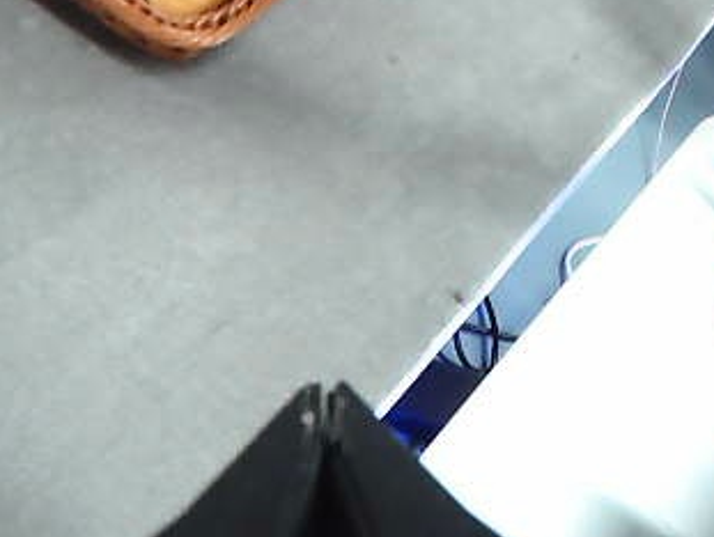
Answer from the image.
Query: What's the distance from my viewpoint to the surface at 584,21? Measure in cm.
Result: It's 66.4 cm away.
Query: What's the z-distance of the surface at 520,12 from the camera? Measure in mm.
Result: It's 655 mm away.
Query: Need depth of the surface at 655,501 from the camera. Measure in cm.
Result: Around 52.8 cm.
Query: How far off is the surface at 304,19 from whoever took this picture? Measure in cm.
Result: Looks like 60.8 cm.
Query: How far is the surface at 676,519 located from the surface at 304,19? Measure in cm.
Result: My estimate is 33.9 cm.
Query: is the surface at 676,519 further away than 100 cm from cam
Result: No
